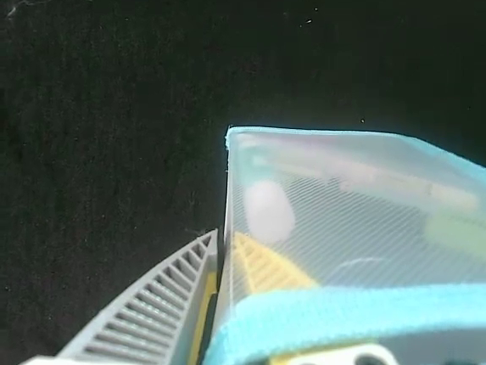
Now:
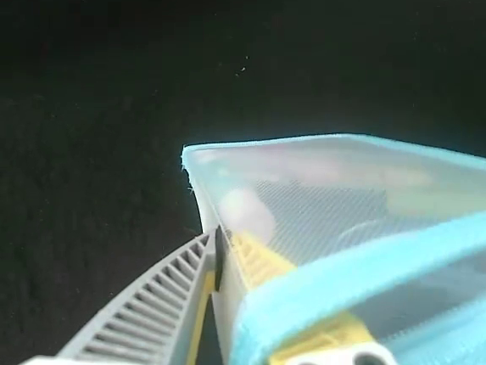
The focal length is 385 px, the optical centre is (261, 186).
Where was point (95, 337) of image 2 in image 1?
on the gripper
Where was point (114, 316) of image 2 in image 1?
on the gripper
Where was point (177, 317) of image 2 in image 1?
on the gripper
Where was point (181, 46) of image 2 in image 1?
out of view
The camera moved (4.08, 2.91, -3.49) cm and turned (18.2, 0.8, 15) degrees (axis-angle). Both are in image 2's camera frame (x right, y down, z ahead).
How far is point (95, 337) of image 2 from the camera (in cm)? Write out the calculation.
Match in image 1: it moves with the camera, so can't triangulate
Estimated depth ≈ 8.2 cm
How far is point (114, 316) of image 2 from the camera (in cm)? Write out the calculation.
Match in image 1: it moves with the camera, so can't triangulate
Estimated depth ≈ 8.9 cm
